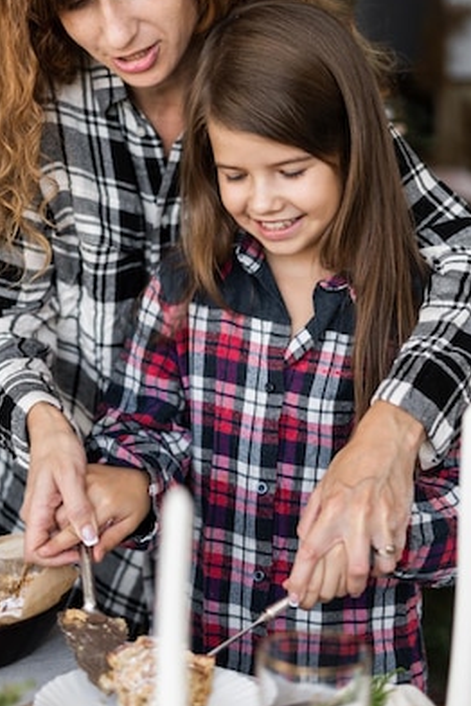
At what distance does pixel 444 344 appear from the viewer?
5.64ft

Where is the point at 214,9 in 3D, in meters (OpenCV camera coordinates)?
(-0.03, -0.45, 1.89)

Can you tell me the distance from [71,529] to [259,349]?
15.3 inches

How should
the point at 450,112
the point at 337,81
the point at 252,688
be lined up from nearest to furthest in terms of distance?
the point at 252,688 → the point at 337,81 → the point at 450,112

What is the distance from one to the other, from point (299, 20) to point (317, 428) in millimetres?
522

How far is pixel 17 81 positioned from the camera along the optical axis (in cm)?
195

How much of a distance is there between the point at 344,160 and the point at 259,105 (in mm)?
133

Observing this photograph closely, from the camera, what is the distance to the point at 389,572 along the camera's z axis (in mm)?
1602

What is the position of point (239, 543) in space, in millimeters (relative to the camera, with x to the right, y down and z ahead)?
(6, 253, 1926)

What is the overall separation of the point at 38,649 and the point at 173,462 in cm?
34

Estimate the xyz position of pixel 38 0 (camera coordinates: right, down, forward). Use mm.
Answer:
(-248, -444, 1817)

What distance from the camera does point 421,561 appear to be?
1.71 metres

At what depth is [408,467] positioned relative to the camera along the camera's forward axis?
63.3 inches

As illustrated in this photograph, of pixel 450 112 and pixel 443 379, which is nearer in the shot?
pixel 443 379

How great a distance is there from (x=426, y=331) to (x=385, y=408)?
0.45 ft

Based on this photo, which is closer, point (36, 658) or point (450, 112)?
point (36, 658)

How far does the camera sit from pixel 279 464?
6.27 feet

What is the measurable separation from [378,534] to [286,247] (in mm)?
439

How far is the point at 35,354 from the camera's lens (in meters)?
2.01

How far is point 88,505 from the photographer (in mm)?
1723

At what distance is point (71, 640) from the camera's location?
1.53 meters

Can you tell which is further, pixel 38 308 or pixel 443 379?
pixel 38 308

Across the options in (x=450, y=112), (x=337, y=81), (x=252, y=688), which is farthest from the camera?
(x=450, y=112)
